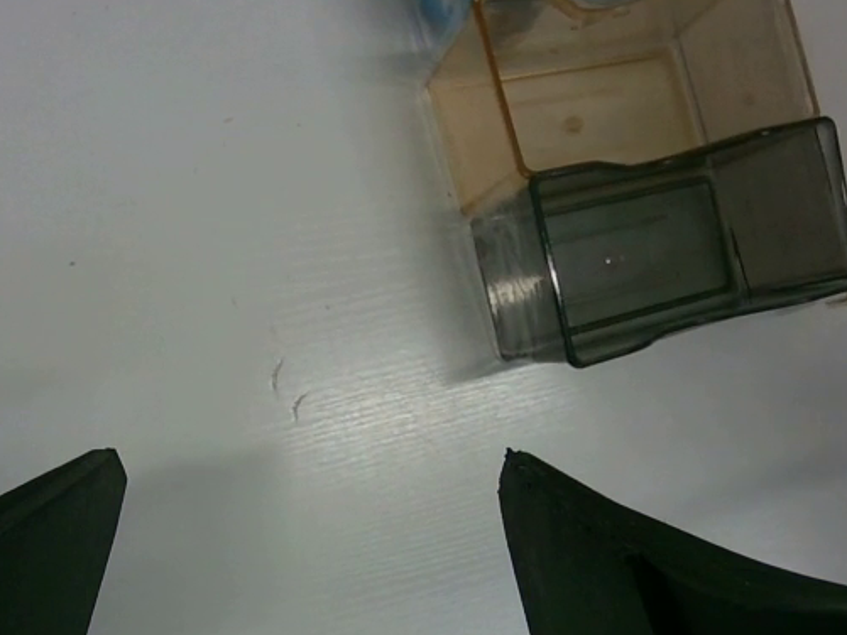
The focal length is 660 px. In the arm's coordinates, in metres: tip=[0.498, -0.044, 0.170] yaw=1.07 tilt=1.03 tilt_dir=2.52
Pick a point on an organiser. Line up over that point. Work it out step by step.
Organiser: pixel (599, 80)
Going straight down, the gripper lands at: (249, 476)
Error right in the picture ≈ 0.182 m
Error up in the picture ≈ 0.208 m
Picture right, in the arm's axes = (cos(yaw), sin(yaw)) = (cos(1.07), sin(1.07)) = (0.480, 0.877)
Picture up, in the arm's axes = (-sin(yaw), cos(yaw)) = (-0.877, 0.480)
Move = error right × picture right + error up × picture up = 0.182 × (0.480, 0.877) + 0.208 × (-0.877, 0.480) = (-0.095, 0.259) m
Goal = tip + move = (0.498, -0.044) + (-0.095, 0.259) = (0.403, 0.215) m
Distance to move = √((-0.095)² + 0.259²) = 0.276 m
Lined up before moving (within 0.02 m)? 0.276 ≥ 0.02, so no
